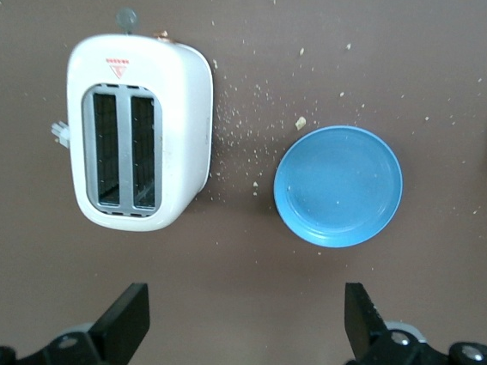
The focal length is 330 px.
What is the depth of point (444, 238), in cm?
55.5
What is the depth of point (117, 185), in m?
0.41
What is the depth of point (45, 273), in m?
0.59
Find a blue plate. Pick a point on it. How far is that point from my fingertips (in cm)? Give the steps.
Where the fingertips would meet: at (248, 290), depth ≈ 16.4 cm
Blue plate: at (337, 182), depth ≈ 52.9 cm
Ahead = object depth - fingertip depth = 52.9 - 16.4 = 36.5 cm
Right of the fingertips ≈ 12.0 cm
Down from the fingertips ≈ -3.4 cm
Straight-line distance = √(ahead² + right² + down²) = √(36.5² + 12.0² + (-3.4)²) = 38.6 cm
